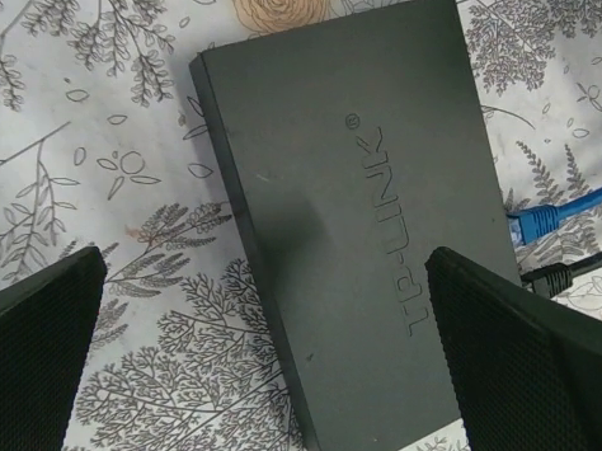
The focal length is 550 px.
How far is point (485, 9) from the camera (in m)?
0.24
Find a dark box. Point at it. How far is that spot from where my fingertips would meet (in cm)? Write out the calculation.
Where the fingertips would meet: at (267, 254), depth ≈ 14.9 cm
Dark box: at (342, 108), depth ≈ 18.9 cm
Ahead = object depth - fingertip depth = 18.9 - 14.9 = 4.0 cm
Right of the fingertips ≈ 2.5 cm
Down from the fingertips ≈ -4.5 cm
Total distance = √(ahead² + right² + down²) = √(4.0² + 2.5² + (-4.5)²) = 6.5 cm
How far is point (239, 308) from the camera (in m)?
0.21
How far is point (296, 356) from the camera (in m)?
0.19
